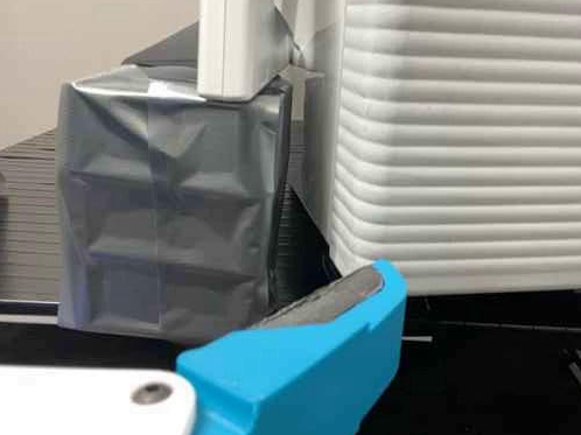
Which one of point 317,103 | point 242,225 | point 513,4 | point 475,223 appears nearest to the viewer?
point 513,4

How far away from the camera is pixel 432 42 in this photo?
0.546 ft

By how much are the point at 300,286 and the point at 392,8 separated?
16.0 cm

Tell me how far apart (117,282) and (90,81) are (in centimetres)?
8.5

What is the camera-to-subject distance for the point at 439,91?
0.172 metres

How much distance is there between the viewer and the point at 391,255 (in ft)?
0.629

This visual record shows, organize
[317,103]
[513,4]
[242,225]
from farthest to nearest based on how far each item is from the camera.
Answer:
[317,103]
[242,225]
[513,4]

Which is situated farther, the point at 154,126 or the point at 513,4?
the point at 154,126

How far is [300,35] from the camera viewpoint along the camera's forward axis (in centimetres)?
28.1

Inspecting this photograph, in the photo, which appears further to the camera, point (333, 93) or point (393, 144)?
point (333, 93)

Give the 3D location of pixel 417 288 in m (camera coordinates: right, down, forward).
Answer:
(0.049, 0.028, 0.196)

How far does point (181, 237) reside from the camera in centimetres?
21.6

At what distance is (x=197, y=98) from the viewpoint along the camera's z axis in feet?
0.631

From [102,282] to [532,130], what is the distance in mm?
184

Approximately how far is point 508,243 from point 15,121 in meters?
0.731

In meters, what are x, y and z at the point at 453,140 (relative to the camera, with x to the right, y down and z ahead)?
(0.058, -0.027, 0.178)

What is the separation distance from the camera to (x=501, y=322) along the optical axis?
25.4cm

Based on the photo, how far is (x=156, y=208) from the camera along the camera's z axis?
211mm

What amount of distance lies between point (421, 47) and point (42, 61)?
66.6 cm

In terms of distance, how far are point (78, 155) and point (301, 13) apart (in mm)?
145

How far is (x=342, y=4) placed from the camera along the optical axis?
0.194 metres

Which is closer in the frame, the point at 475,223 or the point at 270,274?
the point at 475,223

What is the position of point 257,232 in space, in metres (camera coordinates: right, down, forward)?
(-0.014, 0.006, 0.211)
